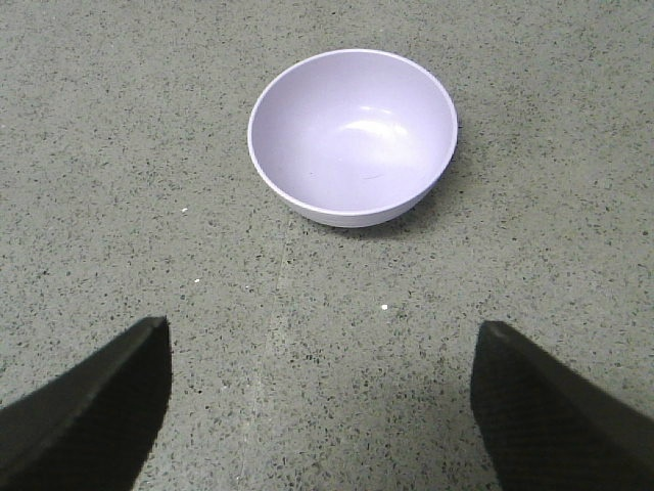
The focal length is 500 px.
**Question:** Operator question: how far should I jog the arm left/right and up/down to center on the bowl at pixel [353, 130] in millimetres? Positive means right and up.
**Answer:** 24, 6

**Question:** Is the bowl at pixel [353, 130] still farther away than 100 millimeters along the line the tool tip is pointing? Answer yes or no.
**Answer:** yes

